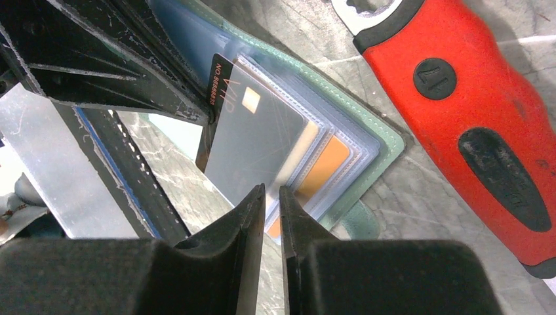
The depth of the spot at column 187, row 132 is 17.9 centimeters.
Between the spot at column 244, row 276 and the spot at column 67, row 167, the object deeper in the scene is the spot at column 67, row 167.
Looking through the camera, the spot at column 474, row 186 is about 9.9 centimeters away.
The range from the camera to the spot at column 534, row 282 is 11.5 centimeters.
